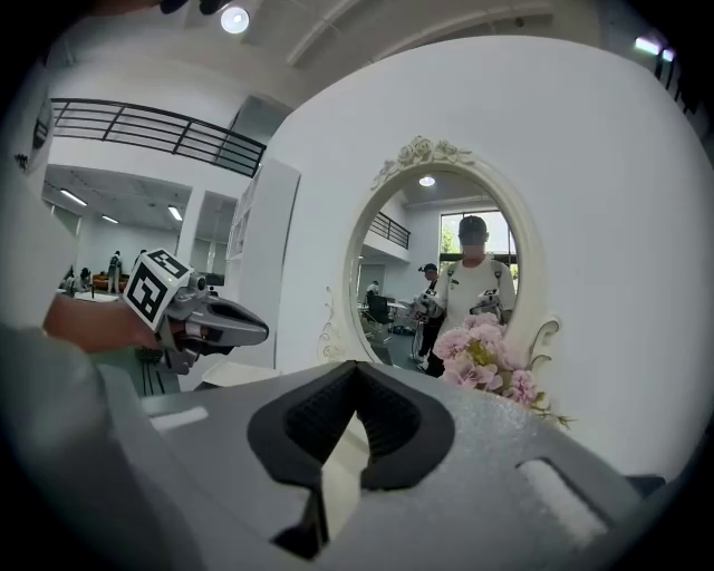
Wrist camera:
the surface at (x=465, y=184) camera depth - 31.6 centimeters
the surface at (x=228, y=153) distance from viewpoint - 206.7 centimeters
the surface at (x=238, y=378)-to-surface at (x=279, y=209) depth gap - 48.4 centimeters
nearest to cam (the surface at (x=287, y=255)|the surface at (x=482, y=351)) - The surface at (x=482, y=351)
est. distance the surface at (x=282, y=320) to the surface at (x=465, y=184) - 101.2 centimeters
estimated depth of the surface at (x=282, y=320) - 91.6 centimeters
